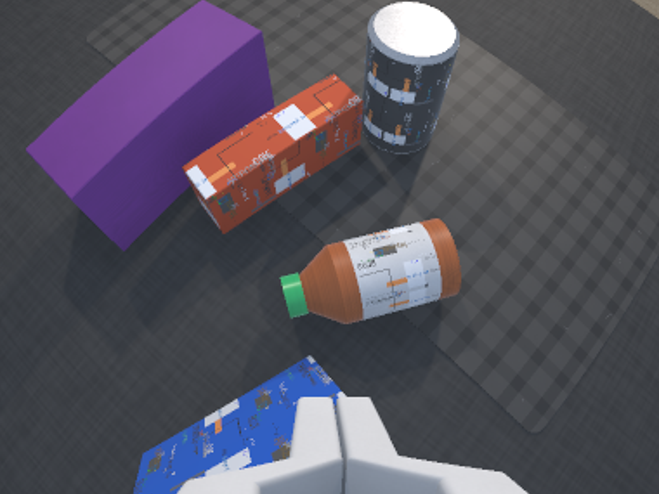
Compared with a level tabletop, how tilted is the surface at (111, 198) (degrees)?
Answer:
roughly 90°
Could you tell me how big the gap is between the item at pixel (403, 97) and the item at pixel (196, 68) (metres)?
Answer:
roughly 0.079 m
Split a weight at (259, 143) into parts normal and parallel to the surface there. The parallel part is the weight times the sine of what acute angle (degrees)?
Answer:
roughly 0°
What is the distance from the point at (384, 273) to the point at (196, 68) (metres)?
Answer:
roughly 0.200 m
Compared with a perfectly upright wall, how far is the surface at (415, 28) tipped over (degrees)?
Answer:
roughly 90°
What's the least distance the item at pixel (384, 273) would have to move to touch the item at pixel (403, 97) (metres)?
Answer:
roughly 0.078 m
